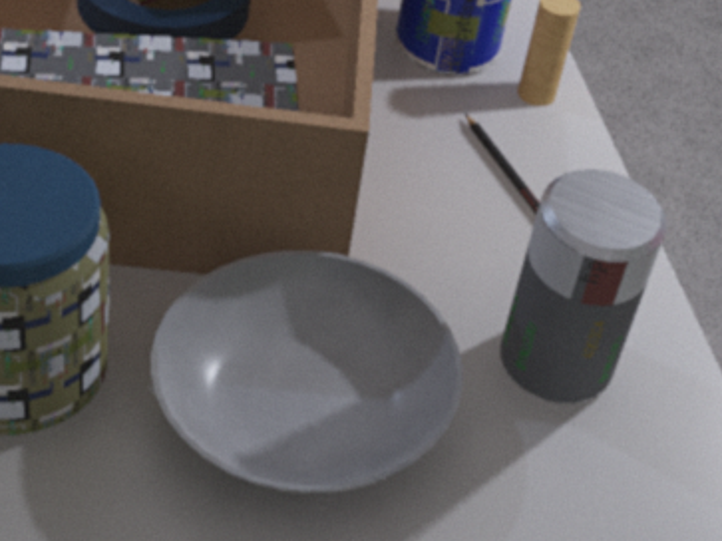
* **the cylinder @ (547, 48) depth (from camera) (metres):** 0.93
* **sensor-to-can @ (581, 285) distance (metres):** 0.71
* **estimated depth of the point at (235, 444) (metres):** 0.74
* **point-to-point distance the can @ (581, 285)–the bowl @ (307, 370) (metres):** 0.16
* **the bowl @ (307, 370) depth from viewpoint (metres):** 0.78
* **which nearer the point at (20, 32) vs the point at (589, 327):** point at (589, 327)
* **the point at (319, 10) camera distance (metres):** 1.00
